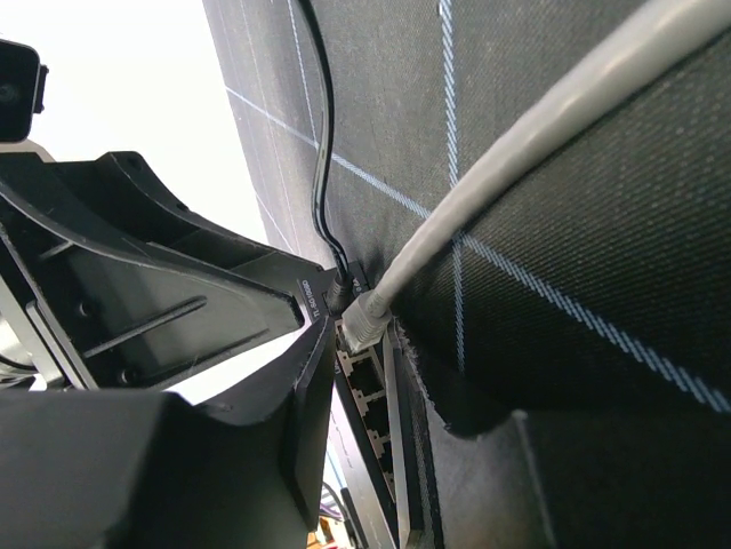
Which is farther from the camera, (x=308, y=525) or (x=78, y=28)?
(x=78, y=28)

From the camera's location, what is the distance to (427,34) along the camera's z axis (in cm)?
7.9

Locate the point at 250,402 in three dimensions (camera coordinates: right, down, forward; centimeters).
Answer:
(-2.0, 2.2, 7.6)

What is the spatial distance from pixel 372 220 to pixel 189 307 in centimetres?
7.7

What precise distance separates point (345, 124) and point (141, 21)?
16.36 inches

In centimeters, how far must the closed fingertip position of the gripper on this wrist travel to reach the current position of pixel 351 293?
1.5

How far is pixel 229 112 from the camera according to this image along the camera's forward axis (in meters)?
0.490

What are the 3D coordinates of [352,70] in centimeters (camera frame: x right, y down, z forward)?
(-0.4, -5.4, 11.9)

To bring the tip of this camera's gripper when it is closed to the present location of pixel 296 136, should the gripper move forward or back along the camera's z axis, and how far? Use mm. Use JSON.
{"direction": "forward", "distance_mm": 60}

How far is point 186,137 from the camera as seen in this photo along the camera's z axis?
0.491m

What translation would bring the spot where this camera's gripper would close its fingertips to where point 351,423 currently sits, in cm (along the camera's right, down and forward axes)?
(-0.3, 3.2, 0.0)

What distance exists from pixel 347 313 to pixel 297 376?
0.177 ft

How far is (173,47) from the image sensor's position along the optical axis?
0.449 metres

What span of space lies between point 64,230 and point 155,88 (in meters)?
0.374

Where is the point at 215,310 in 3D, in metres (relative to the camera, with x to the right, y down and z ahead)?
(-0.056, 0.013, 0.165)

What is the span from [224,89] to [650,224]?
1.661 ft

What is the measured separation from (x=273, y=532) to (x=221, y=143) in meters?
0.497

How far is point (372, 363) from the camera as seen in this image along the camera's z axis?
149 millimetres

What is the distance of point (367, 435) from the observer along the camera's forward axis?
14.9cm

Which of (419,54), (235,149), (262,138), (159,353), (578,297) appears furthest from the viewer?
(235,149)

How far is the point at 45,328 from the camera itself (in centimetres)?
15.9

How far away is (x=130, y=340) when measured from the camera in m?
0.171

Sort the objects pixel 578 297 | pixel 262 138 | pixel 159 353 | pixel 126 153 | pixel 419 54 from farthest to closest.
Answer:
pixel 262 138
pixel 126 153
pixel 159 353
pixel 419 54
pixel 578 297

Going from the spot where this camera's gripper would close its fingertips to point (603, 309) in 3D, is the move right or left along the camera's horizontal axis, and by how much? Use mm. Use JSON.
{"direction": "right", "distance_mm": 35}

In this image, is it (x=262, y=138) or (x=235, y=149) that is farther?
(x=235, y=149)

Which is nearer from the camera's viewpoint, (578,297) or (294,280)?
(578,297)

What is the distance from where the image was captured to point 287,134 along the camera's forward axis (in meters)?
0.228
